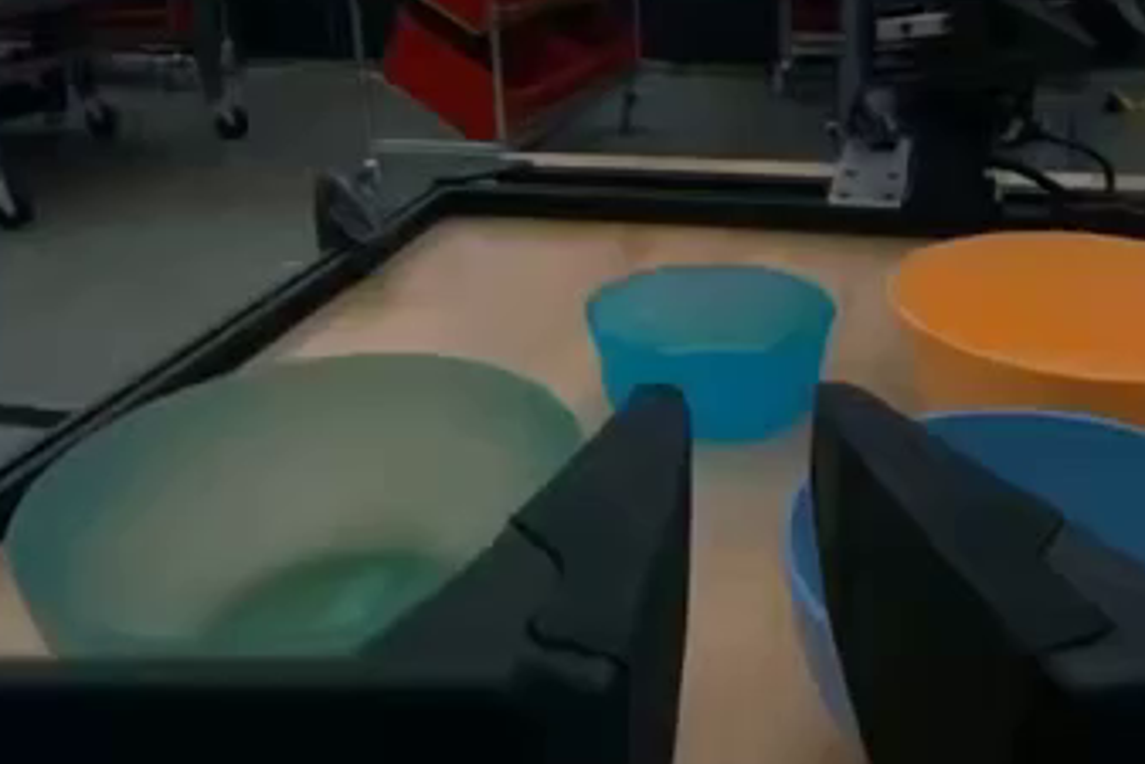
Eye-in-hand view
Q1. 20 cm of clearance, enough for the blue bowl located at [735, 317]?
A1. Yes.

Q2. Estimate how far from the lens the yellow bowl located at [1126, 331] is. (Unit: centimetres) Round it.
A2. The camera is 54 cm from the yellow bowl located at [1126, 331].

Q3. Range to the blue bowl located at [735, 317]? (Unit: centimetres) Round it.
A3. 57 cm.

